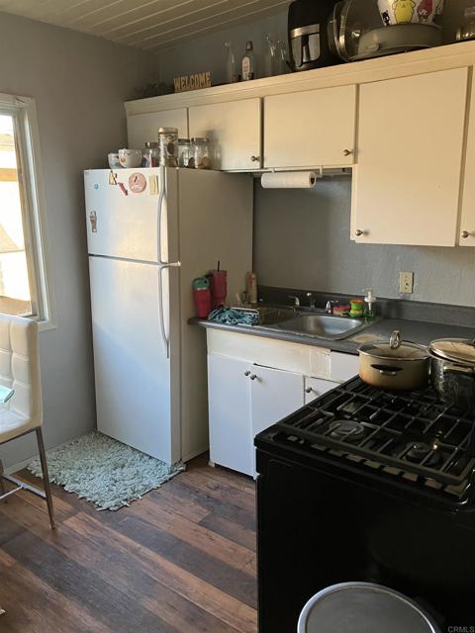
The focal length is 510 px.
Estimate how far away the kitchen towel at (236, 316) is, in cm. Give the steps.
Endpoints: (209, 315), (259, 319)
True size ~ 26.3 cm
Size in pixels = sqrt((259 - 209)**2 + (319 - 315)**2) = 50 px
Depth = focal length * true size / size in pixels = 510 * 26.3 / 50 = 268.3 cm
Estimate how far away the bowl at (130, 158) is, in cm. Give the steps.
Endpoints: (118, 158), (142, 158)
True size ~ 14.1 cm
Size in pixels = 142 - 118 = 24 px
Depth = focal length * true size / size in pixels = 510 * 14.1 / 24 = 299.6 cm
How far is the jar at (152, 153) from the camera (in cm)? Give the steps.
Endpoints: (150, 141), (150, 167)
True size ~ 14.5 cm
Size in pixels = 167 - 141 = 26 px
Depth = focal length * true size / size in pixels = 510 * 14.5 / 26 = 284.4 cm
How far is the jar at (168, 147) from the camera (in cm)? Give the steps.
Endpoints: (168, 127), (168, 166)
True size ~ 21.0 cm
Size in pixels = 166 - 127 = 39 px
Depth = focal length * true size / size in pixels = 510 * 21.0 / 39 = 274.6 cm
